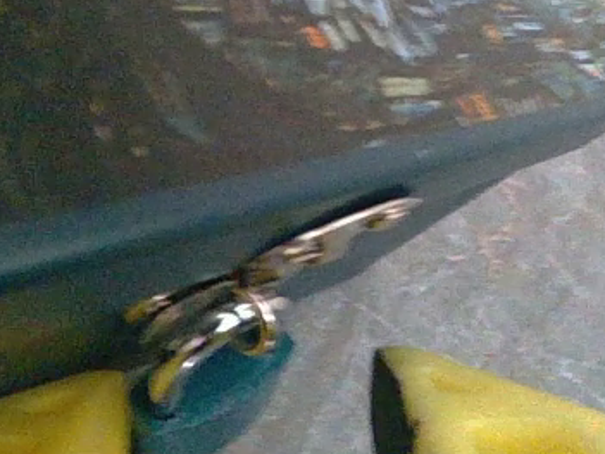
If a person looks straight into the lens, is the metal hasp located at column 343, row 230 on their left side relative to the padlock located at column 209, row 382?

yes

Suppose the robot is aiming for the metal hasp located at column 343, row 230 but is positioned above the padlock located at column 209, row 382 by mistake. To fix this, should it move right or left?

right

